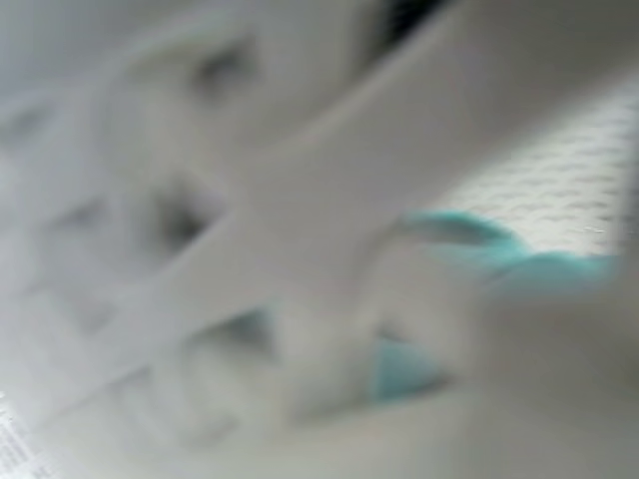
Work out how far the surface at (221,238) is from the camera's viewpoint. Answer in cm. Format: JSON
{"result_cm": 9.5}
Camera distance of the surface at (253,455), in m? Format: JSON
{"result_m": 0.104}
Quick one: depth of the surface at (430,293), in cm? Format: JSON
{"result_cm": 7.9}
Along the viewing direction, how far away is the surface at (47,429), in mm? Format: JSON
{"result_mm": 124}
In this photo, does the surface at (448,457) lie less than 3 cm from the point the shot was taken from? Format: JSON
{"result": false}
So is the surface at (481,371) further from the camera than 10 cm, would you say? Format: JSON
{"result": false}
